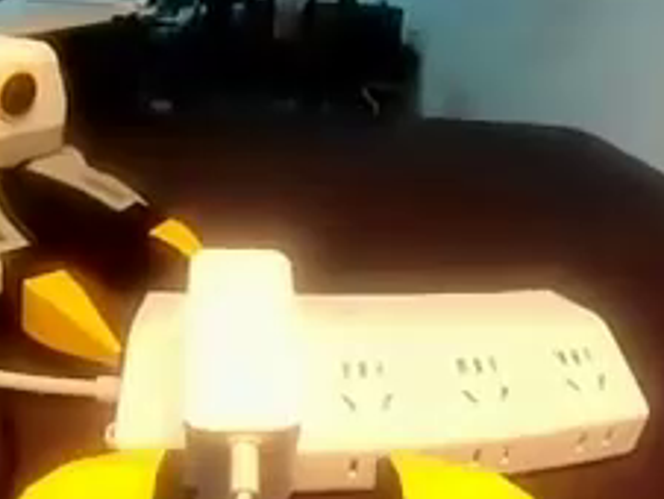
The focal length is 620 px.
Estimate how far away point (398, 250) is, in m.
0.393
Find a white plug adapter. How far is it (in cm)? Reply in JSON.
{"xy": [245, 371], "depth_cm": 15.0}
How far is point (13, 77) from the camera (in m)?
0.279
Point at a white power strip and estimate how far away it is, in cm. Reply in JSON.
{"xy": [512, 385], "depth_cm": 21.3}
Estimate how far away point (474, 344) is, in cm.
23.4
